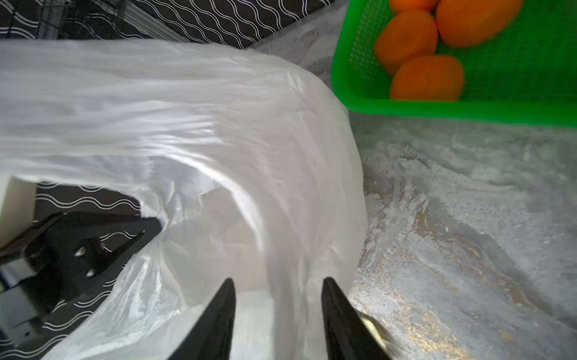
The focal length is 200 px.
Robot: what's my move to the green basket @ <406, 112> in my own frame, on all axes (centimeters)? Go 13.6 cm right, 4.8 cm up and 16.4 cm forward.
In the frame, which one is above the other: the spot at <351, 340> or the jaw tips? The jaw tips appear above the spot at <351, 340> in the frame.
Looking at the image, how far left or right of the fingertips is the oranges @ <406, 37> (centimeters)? 16.5 cm right or so.
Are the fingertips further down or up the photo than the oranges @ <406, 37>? In the photo, the fingertips appear further down.
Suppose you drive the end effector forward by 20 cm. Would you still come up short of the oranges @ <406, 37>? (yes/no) yes
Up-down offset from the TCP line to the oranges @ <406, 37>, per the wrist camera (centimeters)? Around 12.2 cm up, I think.
